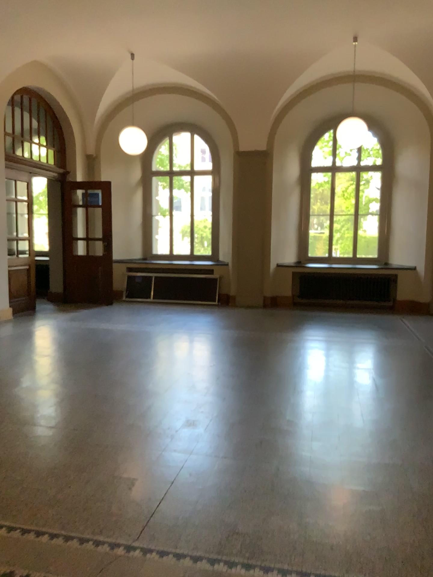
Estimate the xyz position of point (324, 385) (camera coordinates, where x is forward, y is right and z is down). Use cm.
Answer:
(485, 109, 104)

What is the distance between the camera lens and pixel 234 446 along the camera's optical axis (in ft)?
11.3

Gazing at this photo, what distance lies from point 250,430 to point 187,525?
4.31 feet

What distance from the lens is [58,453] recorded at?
3289 millimetres

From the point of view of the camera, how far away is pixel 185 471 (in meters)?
3.06

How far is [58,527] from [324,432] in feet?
6.70

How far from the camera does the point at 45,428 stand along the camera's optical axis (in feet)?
12.1

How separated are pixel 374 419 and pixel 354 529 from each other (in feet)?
5.29

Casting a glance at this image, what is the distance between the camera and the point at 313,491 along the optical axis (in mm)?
2834

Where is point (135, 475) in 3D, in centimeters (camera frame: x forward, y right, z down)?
(299, -50, 120)

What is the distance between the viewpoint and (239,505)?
2672mm

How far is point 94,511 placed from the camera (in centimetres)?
260

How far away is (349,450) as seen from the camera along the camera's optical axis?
3.39 m

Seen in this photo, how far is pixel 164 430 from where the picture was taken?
370cm

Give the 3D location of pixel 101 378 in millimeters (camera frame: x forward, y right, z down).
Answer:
(4992, -1176, 995)
